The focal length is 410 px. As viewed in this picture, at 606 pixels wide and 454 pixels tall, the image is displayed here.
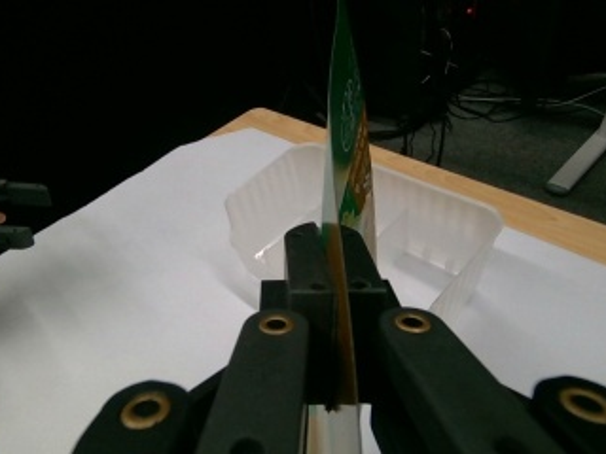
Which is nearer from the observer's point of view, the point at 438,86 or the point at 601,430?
the point at 601,430

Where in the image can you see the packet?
(347, 161)

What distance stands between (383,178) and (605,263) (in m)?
0.24

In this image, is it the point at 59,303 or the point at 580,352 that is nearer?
the point at 580,352

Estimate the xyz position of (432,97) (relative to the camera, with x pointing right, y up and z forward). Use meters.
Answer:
(0.560, 0.563, 1.805)

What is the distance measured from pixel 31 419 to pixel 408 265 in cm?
39.1

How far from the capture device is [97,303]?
461mm

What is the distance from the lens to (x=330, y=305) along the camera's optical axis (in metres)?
0.08

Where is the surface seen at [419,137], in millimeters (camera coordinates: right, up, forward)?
(494, 384, 1775)

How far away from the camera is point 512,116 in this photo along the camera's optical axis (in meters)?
1.77

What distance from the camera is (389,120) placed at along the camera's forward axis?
1891mm

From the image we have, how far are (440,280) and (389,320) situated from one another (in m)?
0.36

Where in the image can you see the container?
(377,222)

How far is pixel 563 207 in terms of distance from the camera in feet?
4.40

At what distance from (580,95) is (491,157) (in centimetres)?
55.6

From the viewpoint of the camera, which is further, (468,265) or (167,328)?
(167,328)

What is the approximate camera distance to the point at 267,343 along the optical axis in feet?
0.21

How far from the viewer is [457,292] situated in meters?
0.33

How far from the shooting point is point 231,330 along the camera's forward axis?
0.41m
